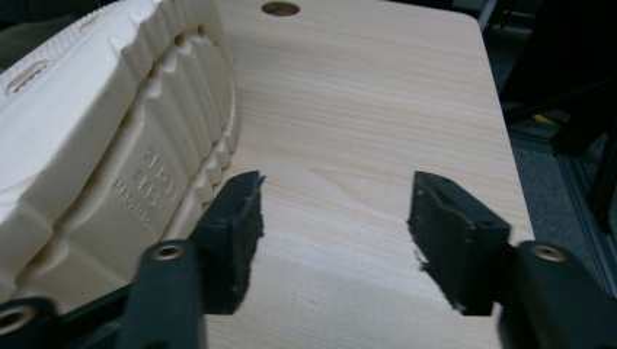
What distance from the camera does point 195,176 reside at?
7.18 inches

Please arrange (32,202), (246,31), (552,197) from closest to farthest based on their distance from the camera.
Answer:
(32,202) → (246,31) → (552,197)

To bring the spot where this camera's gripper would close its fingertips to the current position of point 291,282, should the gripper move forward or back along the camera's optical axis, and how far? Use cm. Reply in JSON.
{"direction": "forward", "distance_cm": 5.4}

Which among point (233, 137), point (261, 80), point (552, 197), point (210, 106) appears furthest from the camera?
point (552, 197)

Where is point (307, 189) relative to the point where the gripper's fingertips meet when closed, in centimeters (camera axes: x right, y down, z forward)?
(-0.9, 0.4, 9.6)

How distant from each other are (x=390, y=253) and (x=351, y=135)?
3.99 inches

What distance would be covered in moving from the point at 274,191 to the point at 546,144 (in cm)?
136.4

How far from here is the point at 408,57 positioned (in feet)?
1.10

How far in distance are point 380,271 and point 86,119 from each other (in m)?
0.15

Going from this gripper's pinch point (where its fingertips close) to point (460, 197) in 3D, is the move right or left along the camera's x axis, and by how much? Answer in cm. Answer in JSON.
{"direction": "right", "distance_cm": 3.1}

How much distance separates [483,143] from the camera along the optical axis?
251 mm

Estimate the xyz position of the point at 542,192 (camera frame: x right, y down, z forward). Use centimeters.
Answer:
(77.6, 6.2, 104.1)

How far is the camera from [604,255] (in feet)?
2.94

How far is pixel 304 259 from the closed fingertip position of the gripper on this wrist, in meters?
0.08

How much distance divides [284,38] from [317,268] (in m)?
0.27

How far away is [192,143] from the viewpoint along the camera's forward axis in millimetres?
170

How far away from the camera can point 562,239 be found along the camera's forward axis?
925 mm

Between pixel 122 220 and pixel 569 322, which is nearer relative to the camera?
pixel 569 322

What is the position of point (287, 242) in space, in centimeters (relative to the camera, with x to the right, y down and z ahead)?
(-1.2, 3.9, 18.2)

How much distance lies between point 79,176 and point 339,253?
0.13m

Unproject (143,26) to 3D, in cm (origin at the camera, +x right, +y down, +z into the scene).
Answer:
(-6.4, -5.7, 12.2)

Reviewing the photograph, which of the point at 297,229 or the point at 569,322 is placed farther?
the point at 297,229

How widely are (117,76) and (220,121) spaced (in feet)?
0.31

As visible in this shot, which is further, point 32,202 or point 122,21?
point 122,21

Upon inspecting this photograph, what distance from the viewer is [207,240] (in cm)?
7.0

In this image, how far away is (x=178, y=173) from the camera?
0.523ft

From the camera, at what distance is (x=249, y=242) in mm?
82
